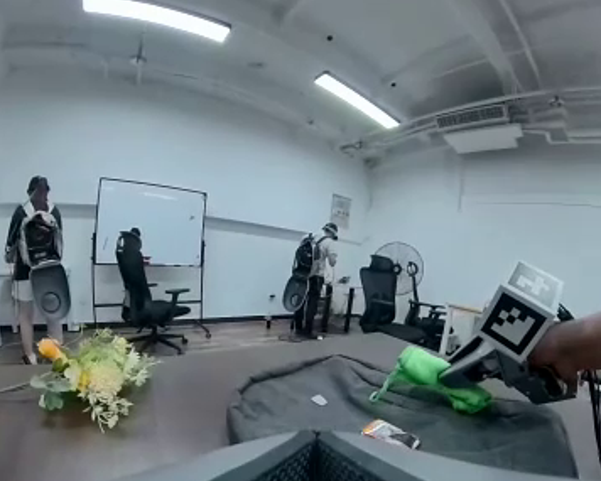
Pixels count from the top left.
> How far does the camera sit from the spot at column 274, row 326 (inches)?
134.9 in
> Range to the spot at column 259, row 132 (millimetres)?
3595 mm
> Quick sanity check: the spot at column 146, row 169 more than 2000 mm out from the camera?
Yes
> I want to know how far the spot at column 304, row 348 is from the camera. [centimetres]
65.2 cm
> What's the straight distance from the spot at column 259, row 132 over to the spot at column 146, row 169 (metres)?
1.563 m
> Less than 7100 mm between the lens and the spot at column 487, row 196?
Yes
